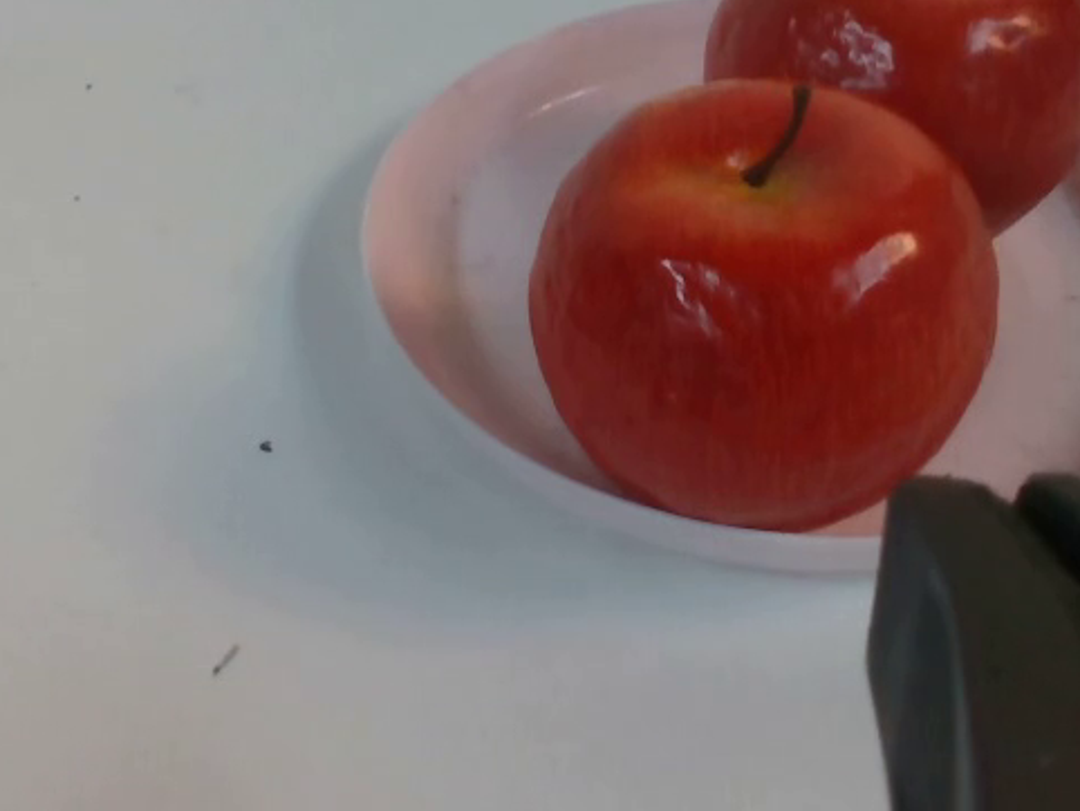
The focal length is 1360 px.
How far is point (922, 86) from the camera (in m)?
0.258
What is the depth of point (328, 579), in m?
0.260
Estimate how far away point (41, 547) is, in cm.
26.8
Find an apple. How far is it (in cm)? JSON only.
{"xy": [765, 272], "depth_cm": 21.3}
